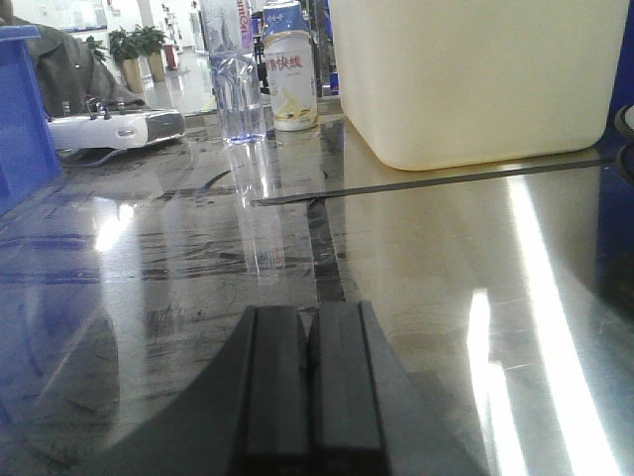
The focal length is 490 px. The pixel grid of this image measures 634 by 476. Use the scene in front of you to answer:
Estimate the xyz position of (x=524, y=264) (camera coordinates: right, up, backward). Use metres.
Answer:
(0.135, -0.030, -0.306)

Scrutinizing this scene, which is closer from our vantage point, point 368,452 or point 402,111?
point 368,452

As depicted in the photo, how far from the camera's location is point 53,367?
0.259m

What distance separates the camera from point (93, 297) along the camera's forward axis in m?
0.321

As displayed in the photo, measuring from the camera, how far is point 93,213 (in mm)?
463

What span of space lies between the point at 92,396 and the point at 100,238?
0.198 metres

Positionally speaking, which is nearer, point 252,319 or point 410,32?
point 252,319

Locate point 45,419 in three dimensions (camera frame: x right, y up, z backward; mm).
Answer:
(-120, -94, -225)

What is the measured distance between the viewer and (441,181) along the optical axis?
441mm

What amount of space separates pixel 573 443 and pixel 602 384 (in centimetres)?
3.9

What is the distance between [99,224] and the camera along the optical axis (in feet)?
1.429

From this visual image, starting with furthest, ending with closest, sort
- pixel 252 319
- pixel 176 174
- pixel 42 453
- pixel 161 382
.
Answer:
pixel 176 174
pixel 161 382
pixel 42 453
pixel 252 319

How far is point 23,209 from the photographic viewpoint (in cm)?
48.9

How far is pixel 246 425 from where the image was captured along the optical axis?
2.91 inches

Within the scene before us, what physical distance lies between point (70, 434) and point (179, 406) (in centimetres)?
17.6

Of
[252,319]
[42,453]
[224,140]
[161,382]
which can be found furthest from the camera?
[224,140]

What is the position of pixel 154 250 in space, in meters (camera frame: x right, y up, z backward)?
(-0.118, -0.027, -0.377)

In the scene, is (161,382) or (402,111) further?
(402,111)

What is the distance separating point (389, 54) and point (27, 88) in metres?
0.392

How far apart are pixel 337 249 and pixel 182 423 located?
27.9cm

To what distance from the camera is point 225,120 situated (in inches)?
25.65

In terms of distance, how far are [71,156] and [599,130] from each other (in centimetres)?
61.4

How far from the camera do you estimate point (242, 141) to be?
2.134ft
